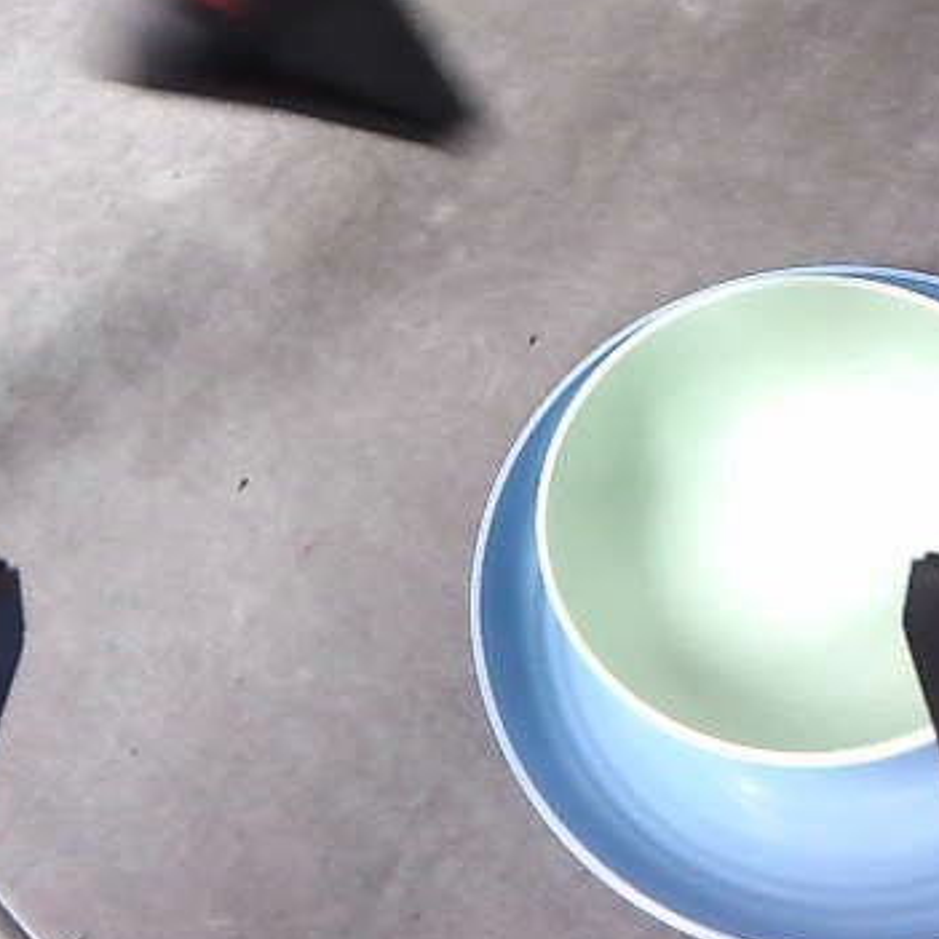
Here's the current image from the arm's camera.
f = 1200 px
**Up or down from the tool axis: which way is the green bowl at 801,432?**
down

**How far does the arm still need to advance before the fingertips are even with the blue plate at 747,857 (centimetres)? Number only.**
13.9

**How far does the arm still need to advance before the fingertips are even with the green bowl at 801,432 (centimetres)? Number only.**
23.0

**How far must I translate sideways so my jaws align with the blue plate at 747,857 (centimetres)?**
right 7.4

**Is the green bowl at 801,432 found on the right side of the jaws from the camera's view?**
yes

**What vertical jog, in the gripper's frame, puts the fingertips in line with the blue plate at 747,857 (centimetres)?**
down 17.7

